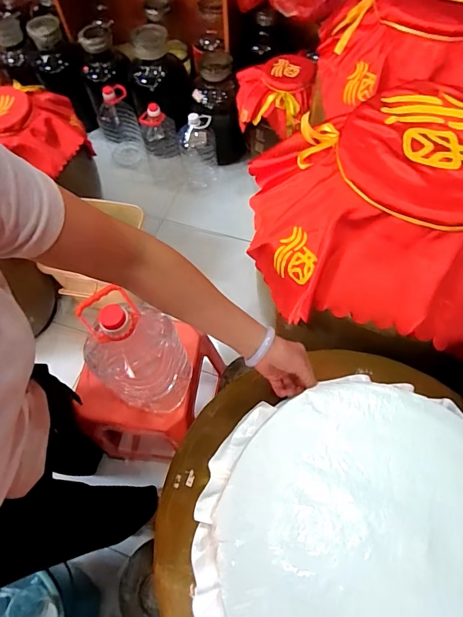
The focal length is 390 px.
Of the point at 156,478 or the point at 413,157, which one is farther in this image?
the point at 156,478

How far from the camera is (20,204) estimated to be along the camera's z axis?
0.293 m

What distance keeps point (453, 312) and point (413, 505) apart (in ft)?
1.083

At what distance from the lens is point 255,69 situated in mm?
1416

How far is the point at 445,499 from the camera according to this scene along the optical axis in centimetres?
44.9

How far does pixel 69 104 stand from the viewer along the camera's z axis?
1333 millimetres

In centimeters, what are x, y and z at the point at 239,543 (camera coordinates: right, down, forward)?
(0.9, 26.5, 43.7)

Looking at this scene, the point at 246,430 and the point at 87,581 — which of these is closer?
the point at 246,430

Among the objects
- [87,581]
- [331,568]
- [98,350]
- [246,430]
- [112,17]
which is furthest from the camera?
[112,17]

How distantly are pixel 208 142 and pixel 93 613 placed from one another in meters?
1.564

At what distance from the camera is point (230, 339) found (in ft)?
1.703

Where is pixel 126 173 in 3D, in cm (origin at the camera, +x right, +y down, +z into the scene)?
(-46.3, -59.4, 171.5)

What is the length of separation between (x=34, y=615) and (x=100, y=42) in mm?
1852

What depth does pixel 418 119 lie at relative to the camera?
0.684 m

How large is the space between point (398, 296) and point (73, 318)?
3.863 feet

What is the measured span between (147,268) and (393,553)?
42.0cm

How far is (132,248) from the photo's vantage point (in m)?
0.432

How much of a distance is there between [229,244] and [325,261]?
94.3 centimetres

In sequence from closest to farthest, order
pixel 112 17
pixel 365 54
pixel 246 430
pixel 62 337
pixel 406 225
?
1. pixel 246 430
2. pixel 406 225
3. pixel 365 54
4. pixel 62 337
5. pixel 112 17

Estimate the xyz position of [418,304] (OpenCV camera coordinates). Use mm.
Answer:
(313, -7, 648)

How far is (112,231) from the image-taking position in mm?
407

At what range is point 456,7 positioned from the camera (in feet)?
3.001

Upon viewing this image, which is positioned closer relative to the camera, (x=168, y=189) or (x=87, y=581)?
(x=87, y=581)
